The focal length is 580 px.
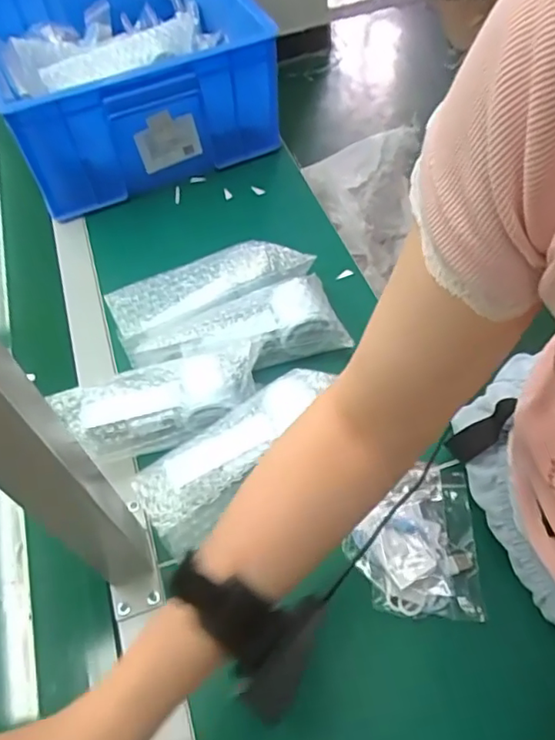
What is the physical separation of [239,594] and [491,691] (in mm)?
260

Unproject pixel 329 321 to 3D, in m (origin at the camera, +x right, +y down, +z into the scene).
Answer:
(0.050, -0.048, 0.569)

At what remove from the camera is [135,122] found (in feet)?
2.27

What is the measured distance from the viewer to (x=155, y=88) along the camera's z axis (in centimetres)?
66.2

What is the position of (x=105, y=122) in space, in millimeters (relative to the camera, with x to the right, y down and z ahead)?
(-202, -291, 674)

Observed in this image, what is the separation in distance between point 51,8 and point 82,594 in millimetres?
840

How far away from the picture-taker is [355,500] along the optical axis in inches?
13.51

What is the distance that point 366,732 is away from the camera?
45.3 cm

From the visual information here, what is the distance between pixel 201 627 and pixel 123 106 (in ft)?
1.91

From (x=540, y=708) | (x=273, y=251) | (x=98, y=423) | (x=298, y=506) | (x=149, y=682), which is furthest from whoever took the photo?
(x=273, y=251)

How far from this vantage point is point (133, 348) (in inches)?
21.90

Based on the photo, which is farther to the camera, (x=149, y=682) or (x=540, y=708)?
(x=540, y=708)

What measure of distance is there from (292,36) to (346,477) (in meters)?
2.56

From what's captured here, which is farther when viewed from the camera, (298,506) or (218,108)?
(218,108)

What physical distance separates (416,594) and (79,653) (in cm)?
38.5

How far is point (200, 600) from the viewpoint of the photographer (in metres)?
0.31

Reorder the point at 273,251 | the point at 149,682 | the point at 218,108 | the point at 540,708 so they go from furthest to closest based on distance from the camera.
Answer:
1. the point at 218,108
2. the point at 273,251
3. the point at 540,708
4. the point at 149,682

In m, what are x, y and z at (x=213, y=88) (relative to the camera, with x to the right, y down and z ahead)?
(-0.079, -0.345, 0.704)

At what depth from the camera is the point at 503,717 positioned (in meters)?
0.44

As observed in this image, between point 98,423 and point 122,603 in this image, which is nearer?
point 122,603

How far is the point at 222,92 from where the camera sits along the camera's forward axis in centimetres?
71.6

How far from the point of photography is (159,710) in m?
0.29

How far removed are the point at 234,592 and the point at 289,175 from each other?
0.60m
